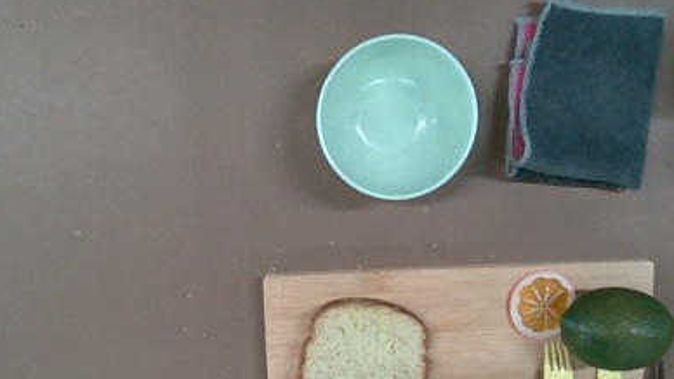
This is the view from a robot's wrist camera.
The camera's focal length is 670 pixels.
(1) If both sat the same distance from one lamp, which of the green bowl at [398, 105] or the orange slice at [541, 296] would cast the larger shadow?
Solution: The green bowl.
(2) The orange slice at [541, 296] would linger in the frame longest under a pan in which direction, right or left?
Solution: Right.
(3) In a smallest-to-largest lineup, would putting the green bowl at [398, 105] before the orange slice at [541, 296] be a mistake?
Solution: Yes.
